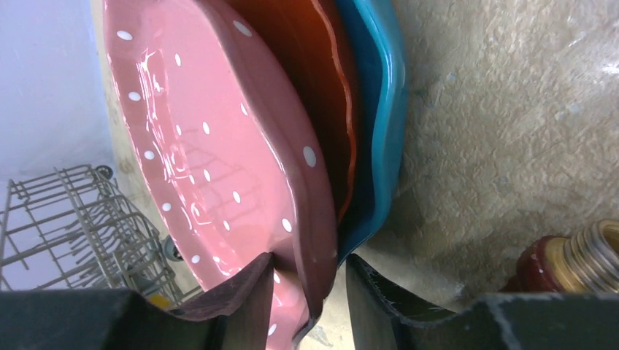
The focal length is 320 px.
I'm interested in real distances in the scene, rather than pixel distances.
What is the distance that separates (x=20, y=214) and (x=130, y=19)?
69.7 cm

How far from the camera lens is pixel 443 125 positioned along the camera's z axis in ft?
0.344

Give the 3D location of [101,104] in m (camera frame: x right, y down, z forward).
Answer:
(-0.371, -0.130, 0.546)

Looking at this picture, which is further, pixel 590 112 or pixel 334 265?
pixel 334 265

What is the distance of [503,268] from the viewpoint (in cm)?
10.6

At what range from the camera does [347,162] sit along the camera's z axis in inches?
4.25

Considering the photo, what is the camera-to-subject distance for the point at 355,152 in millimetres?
100

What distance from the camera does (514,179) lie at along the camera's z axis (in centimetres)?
9.4

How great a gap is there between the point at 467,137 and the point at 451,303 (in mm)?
69

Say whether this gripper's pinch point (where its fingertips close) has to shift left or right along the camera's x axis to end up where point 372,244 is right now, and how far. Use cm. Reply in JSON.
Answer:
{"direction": "right", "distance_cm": 3.0}

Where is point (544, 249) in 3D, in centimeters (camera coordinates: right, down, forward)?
(5.8, 1.7, 7.8)

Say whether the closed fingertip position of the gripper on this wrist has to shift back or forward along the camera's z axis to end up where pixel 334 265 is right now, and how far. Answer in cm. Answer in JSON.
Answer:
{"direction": "back", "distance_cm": 3.4}

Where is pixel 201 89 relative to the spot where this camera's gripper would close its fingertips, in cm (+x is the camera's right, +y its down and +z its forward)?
(-5.1, -7.8, 0.2)

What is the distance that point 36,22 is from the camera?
1.271ft

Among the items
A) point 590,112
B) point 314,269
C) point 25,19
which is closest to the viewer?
point 590,112

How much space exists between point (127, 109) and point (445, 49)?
0.655ft

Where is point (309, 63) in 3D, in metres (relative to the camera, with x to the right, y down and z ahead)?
(-0.002, -0.039, 0.106)

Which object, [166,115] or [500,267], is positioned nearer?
[500,267]

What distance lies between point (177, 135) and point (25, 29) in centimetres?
36.6

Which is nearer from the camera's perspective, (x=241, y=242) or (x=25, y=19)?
(x=241, y=242)

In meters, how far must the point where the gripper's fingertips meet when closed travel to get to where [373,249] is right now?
0.031

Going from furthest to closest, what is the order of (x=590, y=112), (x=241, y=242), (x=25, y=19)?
(x=25, y=19)
(x=241, y=242)
(x=590, y=112)

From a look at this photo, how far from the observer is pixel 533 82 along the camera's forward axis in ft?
0.271

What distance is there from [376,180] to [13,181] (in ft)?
2.527

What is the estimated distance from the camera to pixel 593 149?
0.256ft

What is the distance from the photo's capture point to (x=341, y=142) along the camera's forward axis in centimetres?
10.8

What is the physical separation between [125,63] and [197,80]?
73 millimetres
